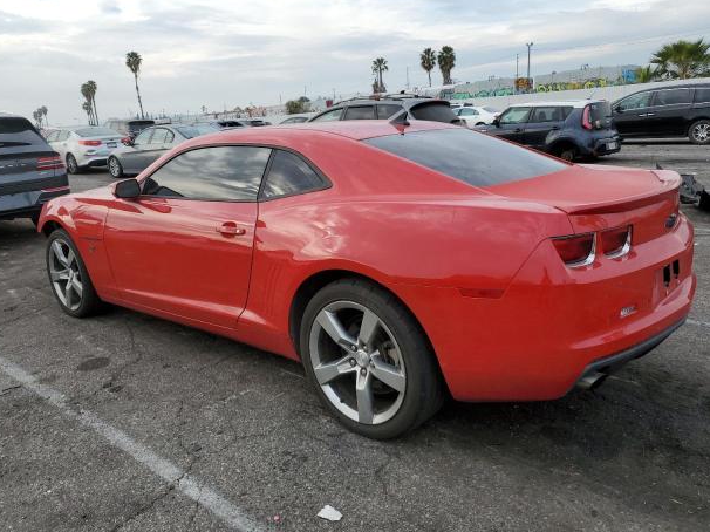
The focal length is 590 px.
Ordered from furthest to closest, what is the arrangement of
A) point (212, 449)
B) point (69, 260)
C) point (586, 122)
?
1. point (586, 122)
2. point (69, 260)
3. point (212, 449)

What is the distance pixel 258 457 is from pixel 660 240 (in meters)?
2.03

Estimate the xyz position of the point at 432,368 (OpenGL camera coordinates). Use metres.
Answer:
(0.33, -0.44, -2.54)

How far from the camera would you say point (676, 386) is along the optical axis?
124 inches

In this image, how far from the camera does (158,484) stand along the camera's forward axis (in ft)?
8.32

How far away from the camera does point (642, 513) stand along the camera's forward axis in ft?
7.23

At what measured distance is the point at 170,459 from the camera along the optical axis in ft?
8.89

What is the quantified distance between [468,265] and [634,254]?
0.70 metres

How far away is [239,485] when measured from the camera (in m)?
2.50

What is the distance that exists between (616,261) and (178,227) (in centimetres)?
237

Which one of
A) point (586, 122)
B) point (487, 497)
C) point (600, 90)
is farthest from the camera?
point (600, 90)

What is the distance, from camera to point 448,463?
102 inches

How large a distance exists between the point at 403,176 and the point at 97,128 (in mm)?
17869

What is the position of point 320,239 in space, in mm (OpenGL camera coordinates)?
(-161, 123, -2772)

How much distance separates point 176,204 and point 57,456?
153cm

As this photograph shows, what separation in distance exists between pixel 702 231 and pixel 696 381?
13.3 ft

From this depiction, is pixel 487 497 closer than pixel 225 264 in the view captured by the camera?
Yes

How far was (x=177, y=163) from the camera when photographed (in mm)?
3792

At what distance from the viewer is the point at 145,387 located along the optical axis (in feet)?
11.3

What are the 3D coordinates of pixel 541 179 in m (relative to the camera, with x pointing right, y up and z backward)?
(0.92, 0.43, -2.93)

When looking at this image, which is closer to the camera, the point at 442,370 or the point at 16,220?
the point at 442,370

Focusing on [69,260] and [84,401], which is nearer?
[84,401]

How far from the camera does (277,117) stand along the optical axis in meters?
44.3
